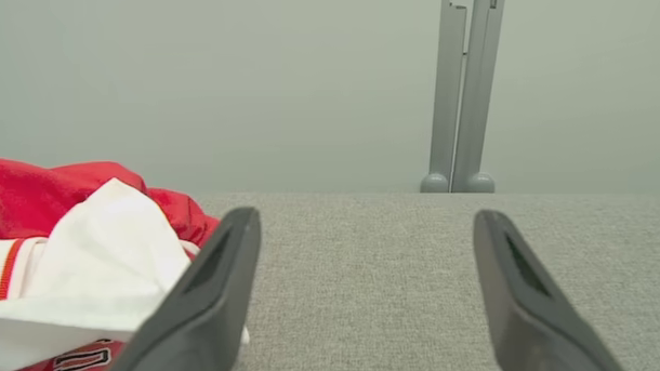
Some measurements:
the point at 520,160 z-depth (cm) = 72.6
true distance the point at 99,356 to the point at 413,233 (cm) = 22.1
the point at 413,233 to the point at 23,329 depth separation (cm) = 19.4
the point at 445,207 camera distance (cm) = 41.6
the point at 62,1 z distance from camera (cm) = 65.6
the point at 462,307 depth from viewpoint (cm) = 29.4
